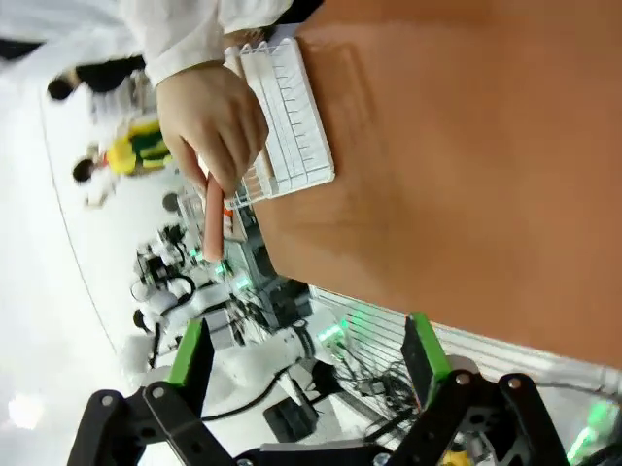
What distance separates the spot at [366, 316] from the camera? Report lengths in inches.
about 37.8 inches
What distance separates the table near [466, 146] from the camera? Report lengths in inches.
about 15.7 inches
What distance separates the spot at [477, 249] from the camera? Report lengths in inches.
about 17.2 inches
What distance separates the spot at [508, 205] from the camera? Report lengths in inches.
about 14.6 inches
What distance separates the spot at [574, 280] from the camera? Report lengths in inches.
about 12.4 inches
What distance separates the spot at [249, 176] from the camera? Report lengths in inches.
about 46.2 inches
